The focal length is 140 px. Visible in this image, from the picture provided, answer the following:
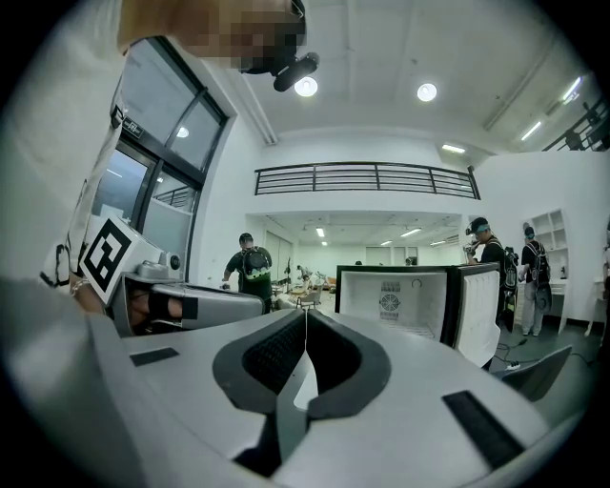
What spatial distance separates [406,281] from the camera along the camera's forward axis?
57.6 centimetres

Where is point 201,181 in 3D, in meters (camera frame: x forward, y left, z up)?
(2.202, 1.946, 1.068)

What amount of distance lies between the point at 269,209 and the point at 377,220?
2.890m

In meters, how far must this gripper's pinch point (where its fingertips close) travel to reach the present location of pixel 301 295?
4.196

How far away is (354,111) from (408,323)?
422.9 centimetres

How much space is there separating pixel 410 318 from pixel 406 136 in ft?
15.684

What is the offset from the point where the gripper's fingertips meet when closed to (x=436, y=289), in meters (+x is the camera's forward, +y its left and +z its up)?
(0.308, -0.494, -0.136)

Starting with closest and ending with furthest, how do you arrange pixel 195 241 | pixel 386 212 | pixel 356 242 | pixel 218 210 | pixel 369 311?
pixel 369 311 → pixel 195 241 → pixel 218 210 → pixel 386 212 → pixel 356 242

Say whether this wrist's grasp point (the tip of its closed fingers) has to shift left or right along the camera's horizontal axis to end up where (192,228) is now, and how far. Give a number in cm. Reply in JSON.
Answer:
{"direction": "left", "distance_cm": 203.2}

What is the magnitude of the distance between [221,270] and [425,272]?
3.055 metres

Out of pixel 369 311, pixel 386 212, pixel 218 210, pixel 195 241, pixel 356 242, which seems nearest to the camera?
pixel 369 311

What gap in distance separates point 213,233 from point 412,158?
4904mm

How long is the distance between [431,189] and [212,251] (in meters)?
4.989

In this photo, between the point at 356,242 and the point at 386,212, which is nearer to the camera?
the point at 386,212

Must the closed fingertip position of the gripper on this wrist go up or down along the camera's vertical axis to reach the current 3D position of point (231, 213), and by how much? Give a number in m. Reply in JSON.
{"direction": "up", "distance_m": 0.612}

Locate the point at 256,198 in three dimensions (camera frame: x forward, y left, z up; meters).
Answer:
(3.433, 1.256, 1.021)

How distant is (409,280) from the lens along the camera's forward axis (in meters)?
0.569

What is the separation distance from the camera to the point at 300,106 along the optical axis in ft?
8.884

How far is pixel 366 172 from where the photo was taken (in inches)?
123.27

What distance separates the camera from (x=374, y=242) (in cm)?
530.7

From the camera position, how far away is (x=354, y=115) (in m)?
2.856

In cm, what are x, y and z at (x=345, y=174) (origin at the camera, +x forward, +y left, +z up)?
(322.6, -93.5, 155.2)

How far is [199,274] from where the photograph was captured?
203.6 centimetres

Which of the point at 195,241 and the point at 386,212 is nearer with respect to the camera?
the point at 195,241

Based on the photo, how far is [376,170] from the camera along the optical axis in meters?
3.082

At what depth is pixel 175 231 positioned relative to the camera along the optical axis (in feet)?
6.325

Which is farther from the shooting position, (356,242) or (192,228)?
(356,242)
